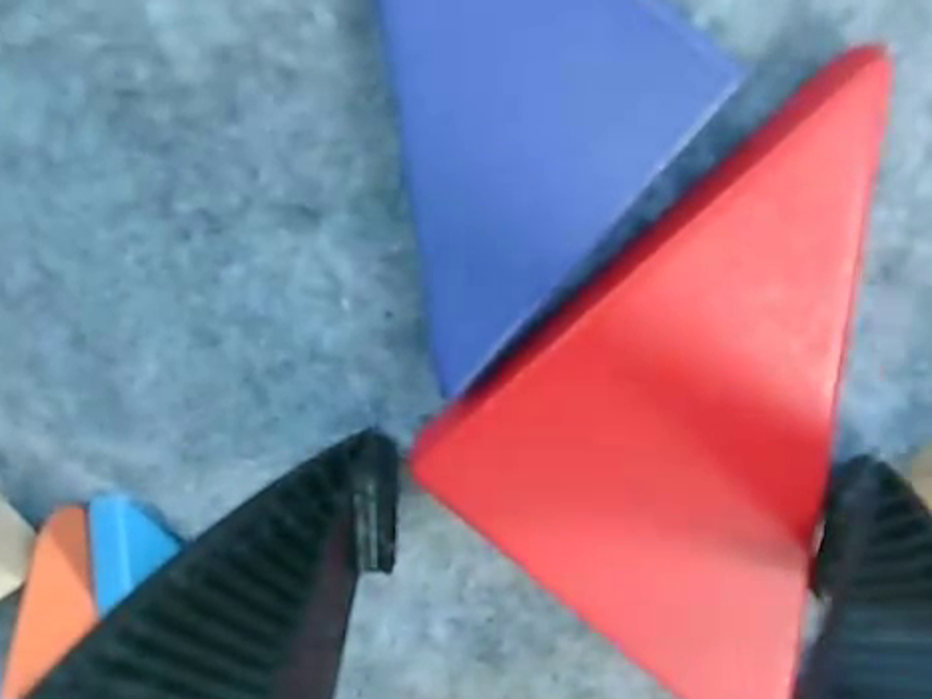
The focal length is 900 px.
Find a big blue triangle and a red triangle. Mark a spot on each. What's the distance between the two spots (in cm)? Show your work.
Big blue triangle: pixel (513, 146), depth ≈ 9.0 cm
Red triangle: pixel (673, 408), depth ≈ 9.8 cm
Difference in the image plane ≈ 3.3 cm
Depth difference = 9.8 - 9.0 = 0.8 cm
Total distance = sqrt(difference in the image plane^2 + depth difference^2) = sqrt(3.3^2 + 0.8^2) = 3.4 cm
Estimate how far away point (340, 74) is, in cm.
9.7
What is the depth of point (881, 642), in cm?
8.1
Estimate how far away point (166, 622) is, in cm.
8.6
